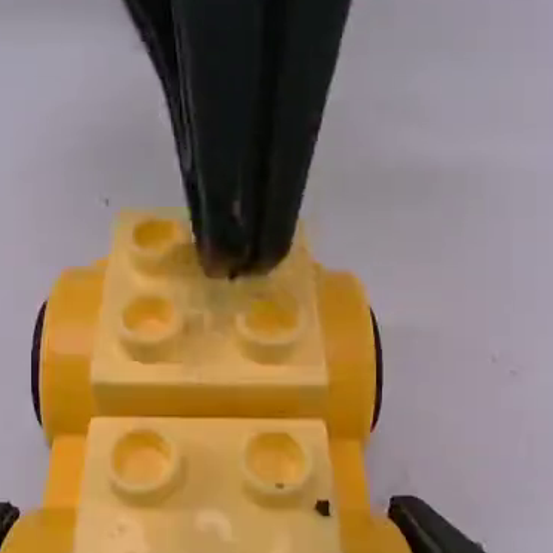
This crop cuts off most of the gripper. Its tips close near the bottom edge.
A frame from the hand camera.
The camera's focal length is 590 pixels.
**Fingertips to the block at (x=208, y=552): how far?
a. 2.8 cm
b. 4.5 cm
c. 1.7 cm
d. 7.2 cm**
a.

